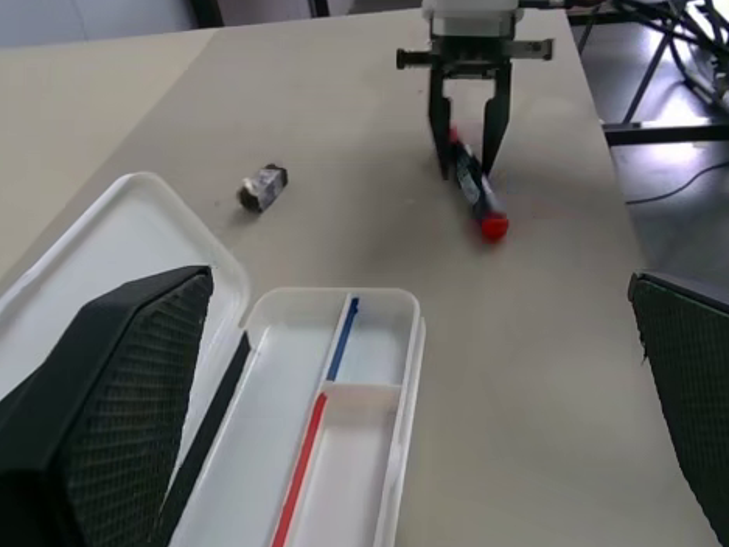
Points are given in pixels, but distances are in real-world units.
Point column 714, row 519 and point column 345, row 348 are 22.5 centimetres apart.
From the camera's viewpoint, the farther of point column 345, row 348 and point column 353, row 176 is point column 353, row 176.
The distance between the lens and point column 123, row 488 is 6.9 centimetres.
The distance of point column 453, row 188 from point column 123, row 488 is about 34.4 centimetres.
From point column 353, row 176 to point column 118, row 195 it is 18.9 centimetres.
